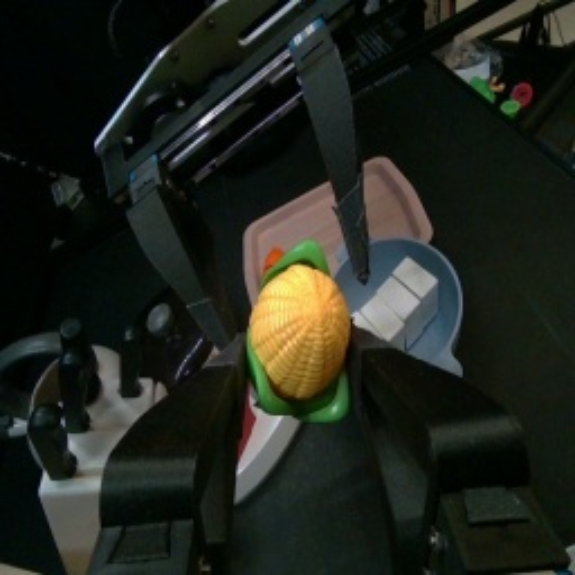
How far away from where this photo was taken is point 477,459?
71 millimetres

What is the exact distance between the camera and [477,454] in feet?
0.234

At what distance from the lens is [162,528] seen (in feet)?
0.226

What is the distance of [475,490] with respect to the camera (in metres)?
0.071

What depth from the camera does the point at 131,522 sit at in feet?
0.226
